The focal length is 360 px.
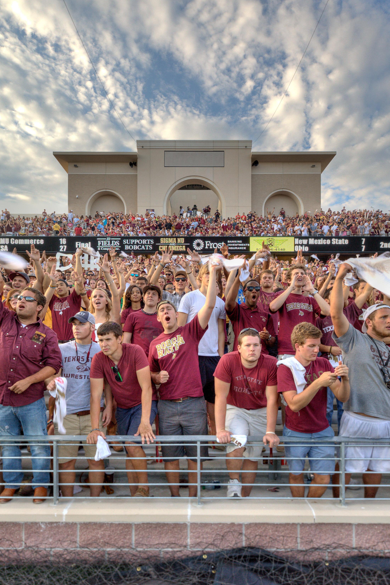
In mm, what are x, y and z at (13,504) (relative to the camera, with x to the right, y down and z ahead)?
(-1587, 1845, 3129)

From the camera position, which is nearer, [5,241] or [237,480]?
[237,480]

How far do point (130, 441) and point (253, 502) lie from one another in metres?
1.20

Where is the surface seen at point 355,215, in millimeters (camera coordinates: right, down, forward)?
(11443, -5507, 26090)

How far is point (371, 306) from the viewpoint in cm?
350

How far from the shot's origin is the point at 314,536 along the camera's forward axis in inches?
116

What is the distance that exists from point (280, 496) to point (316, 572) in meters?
0.75

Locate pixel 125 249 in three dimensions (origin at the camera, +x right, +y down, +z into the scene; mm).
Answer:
(-3948, -2403, 20680)

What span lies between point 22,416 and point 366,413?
3123mm

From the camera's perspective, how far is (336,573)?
8.73 feet

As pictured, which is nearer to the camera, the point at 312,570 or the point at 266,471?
the point at 312,570

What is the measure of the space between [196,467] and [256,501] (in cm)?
65

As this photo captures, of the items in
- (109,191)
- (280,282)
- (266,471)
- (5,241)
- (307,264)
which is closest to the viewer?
(266,471)

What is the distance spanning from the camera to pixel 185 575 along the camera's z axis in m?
2.67

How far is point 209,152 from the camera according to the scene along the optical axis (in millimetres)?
30462

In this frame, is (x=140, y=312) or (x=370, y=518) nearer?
(x=370, y=518)

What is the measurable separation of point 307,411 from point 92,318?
7.60 feet

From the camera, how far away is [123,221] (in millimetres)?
26701

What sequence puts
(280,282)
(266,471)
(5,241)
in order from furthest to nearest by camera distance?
(5,241) > (280,282) > (266,471)

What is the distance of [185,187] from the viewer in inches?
1334

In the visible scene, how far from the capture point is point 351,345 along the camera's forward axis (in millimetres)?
3283

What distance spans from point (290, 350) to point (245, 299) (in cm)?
82

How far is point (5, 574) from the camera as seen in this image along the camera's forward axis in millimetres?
2746
